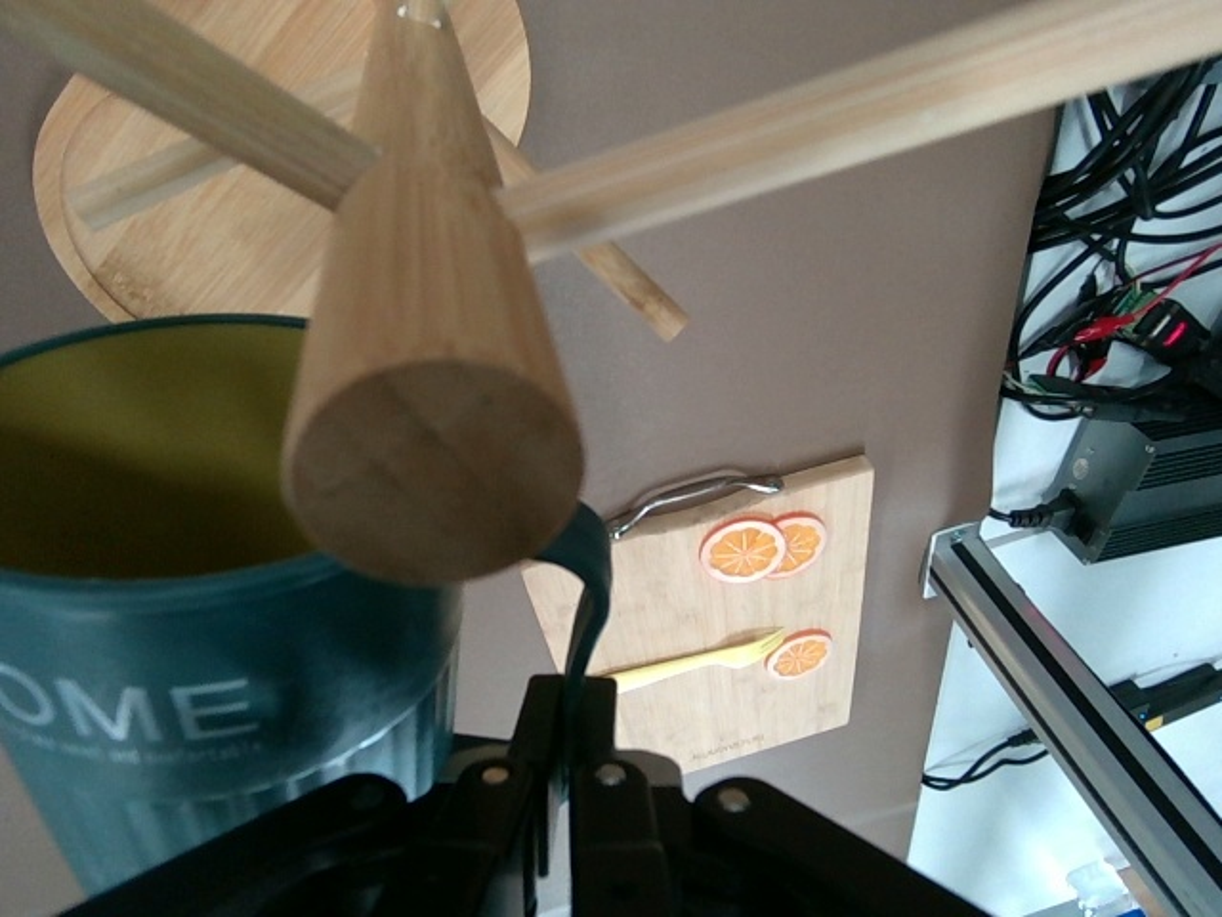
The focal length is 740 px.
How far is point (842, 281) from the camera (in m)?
0.40
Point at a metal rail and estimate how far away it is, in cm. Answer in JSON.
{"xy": [1070, 669], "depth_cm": 47.7}
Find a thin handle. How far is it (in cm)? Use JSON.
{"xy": [589, 574], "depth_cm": 11.9}
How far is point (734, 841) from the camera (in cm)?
10.2
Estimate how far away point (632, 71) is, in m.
0.31
